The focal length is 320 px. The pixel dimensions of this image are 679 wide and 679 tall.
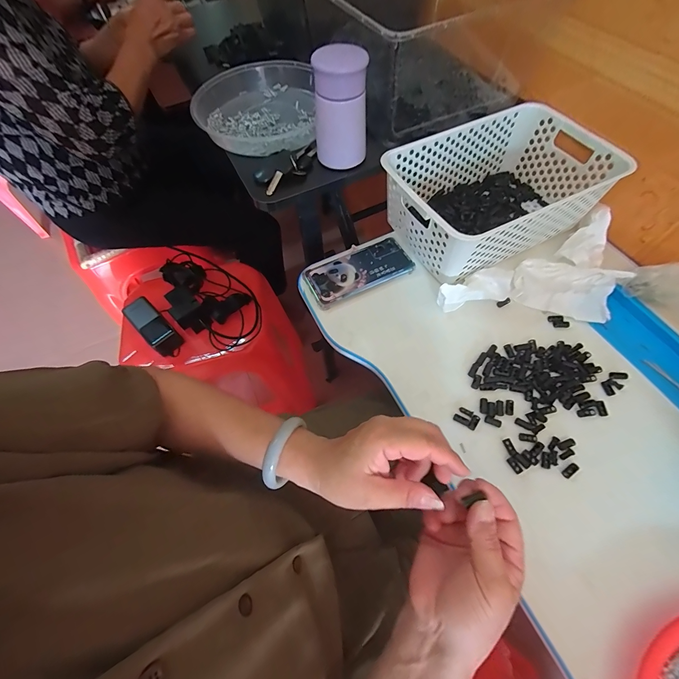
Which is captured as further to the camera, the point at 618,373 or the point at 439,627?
the point at 618,373

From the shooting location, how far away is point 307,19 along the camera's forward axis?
0.602 meters

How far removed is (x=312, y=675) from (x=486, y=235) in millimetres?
477

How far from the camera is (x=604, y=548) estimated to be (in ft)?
1.063

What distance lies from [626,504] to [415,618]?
274 mm

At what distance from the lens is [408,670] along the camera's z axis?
0.240 m

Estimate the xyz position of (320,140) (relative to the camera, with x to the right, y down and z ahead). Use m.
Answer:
(-0.029, -0.301, 0.483)

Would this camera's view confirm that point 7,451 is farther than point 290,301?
No

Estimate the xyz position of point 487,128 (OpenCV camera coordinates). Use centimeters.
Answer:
(25.1, -35.8, 54.4)

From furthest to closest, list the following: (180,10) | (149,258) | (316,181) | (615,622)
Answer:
(149,258)
(180,10)
(316,181)
(615,622)

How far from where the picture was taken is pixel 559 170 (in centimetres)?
55.4

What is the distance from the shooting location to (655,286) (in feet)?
1.475

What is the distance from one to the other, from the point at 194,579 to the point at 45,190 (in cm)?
80.9

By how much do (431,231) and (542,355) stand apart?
8.89 inches

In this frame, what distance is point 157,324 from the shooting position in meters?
0.674

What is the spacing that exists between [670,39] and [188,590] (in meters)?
0.765

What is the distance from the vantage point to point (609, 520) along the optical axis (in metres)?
0.338

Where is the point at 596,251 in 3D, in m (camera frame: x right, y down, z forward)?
(0.406, -0.140, 0.505)

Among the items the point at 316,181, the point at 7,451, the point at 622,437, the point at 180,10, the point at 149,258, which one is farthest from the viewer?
the point at 149,258

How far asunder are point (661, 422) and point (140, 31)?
104.4cm

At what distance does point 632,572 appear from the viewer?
0.310 m

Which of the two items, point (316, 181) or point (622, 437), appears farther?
point (316, 181)

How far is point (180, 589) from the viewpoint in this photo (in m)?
0.211
